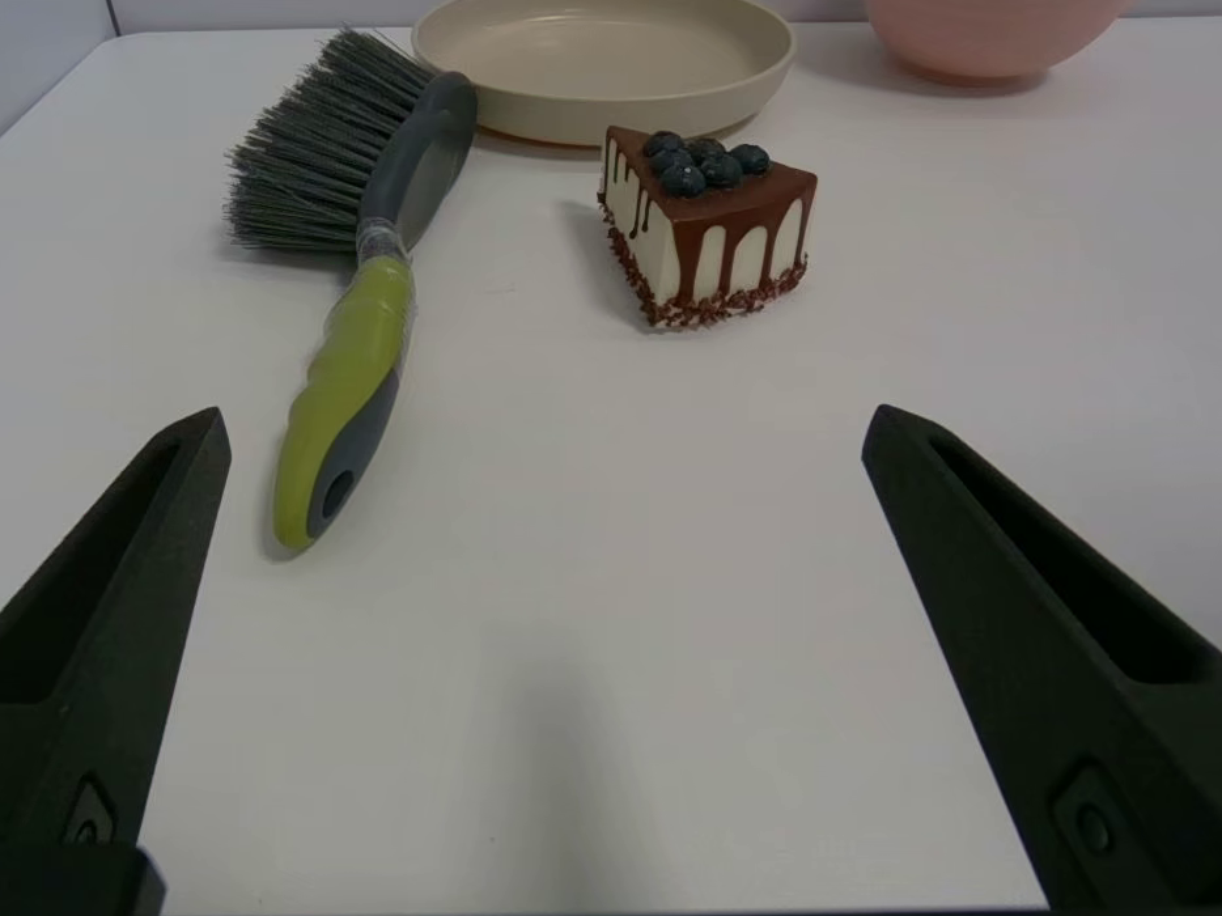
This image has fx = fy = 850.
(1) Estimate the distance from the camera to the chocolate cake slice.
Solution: 28.8 centimetres
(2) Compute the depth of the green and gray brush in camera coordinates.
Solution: 34.5 centimetres
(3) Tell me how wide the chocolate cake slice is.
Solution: 7.8 centimetres
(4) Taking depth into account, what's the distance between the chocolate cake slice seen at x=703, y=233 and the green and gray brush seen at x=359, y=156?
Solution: 14.7 centimetres
